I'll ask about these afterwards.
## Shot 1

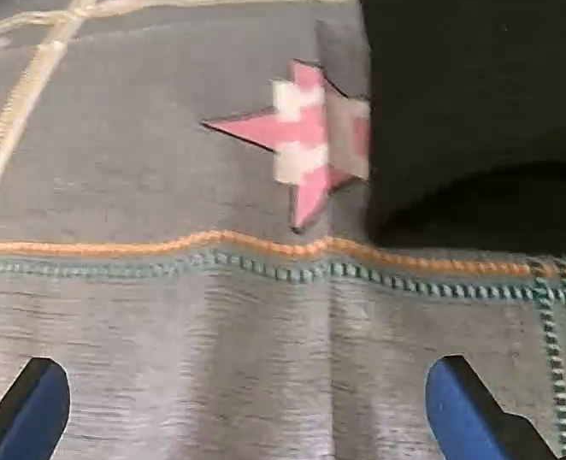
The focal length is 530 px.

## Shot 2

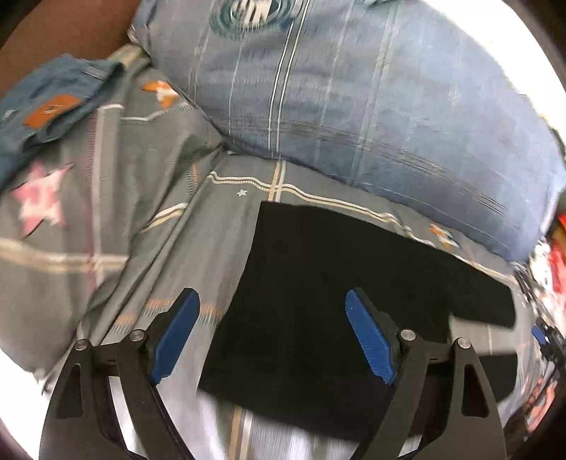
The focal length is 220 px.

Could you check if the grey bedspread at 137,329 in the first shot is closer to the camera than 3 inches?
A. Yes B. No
B.
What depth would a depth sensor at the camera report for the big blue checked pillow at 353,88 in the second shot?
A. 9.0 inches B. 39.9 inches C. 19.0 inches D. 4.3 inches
A.
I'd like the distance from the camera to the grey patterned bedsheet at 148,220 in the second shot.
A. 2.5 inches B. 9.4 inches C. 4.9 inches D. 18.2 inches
B.
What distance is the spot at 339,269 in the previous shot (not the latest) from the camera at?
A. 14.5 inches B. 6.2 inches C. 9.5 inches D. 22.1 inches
B.
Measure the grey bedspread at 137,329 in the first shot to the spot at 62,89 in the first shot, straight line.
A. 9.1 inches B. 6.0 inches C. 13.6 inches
B.
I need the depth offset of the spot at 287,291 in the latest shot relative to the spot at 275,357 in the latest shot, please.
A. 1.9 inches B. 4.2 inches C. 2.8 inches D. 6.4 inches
A.
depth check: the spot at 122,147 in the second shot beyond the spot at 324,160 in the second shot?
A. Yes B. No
B.
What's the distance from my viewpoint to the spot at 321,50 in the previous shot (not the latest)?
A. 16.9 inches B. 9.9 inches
B.
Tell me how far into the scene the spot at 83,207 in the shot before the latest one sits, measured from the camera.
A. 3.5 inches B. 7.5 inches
B.
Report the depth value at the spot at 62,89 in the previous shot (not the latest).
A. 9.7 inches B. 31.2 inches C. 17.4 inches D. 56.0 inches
A.
